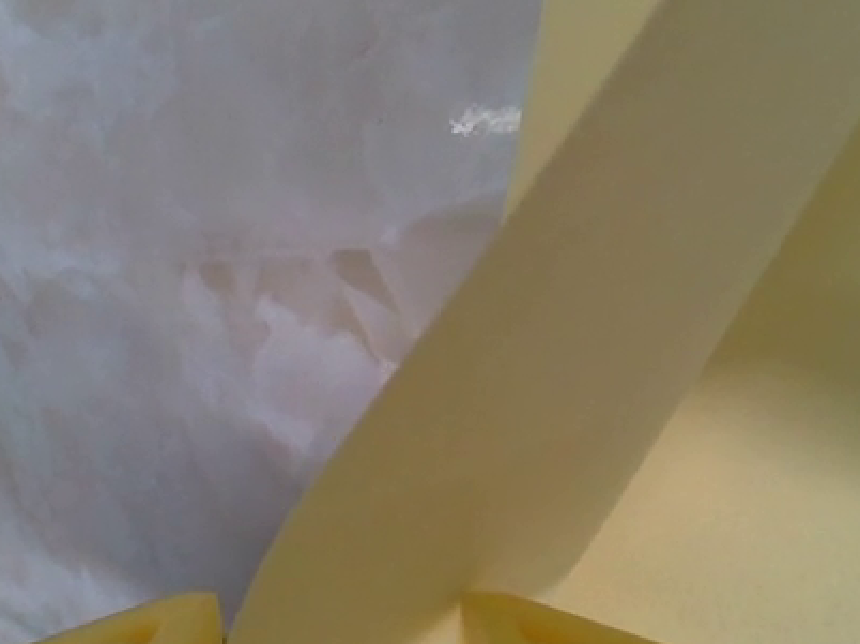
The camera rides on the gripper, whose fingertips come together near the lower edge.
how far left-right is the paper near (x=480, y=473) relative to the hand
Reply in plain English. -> The off-center distance of the paper near (x=480, y=473) from the gripper centerline is 1.4 cm to the right.
